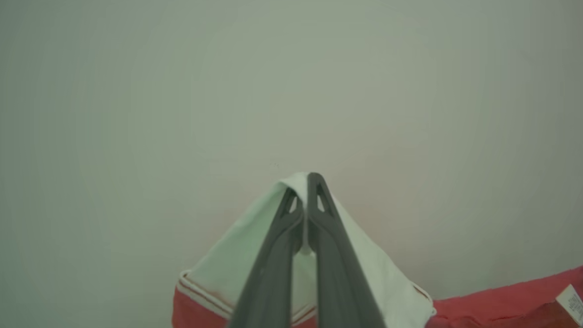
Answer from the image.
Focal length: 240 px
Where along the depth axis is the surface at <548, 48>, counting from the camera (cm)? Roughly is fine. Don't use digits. thirty-eight centimetres
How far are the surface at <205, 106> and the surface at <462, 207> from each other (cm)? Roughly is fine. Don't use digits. forty-four centimetres
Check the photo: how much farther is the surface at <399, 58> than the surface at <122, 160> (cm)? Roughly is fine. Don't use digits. six centimetres
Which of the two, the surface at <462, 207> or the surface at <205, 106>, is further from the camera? the surface at <462, 207>
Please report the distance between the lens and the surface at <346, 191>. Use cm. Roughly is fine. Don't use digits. thirty-four centimetres
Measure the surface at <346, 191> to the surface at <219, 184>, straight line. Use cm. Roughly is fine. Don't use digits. seventeen centimetres
